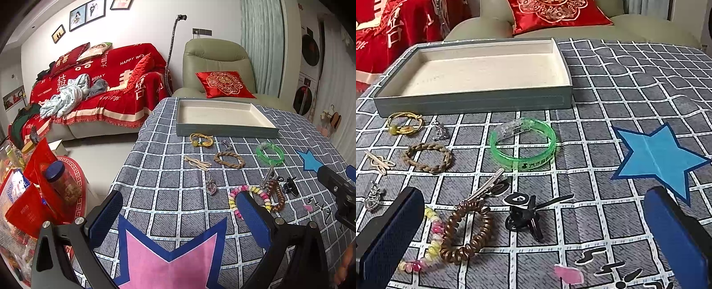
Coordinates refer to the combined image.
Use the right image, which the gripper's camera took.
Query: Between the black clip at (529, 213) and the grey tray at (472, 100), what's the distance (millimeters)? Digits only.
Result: 182
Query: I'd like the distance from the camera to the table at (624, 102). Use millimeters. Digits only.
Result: 370
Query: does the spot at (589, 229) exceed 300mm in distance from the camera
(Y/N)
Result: N
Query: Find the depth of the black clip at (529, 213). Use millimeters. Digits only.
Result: 230
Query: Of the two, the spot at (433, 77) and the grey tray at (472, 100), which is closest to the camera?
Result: grey tray at (472, 100)
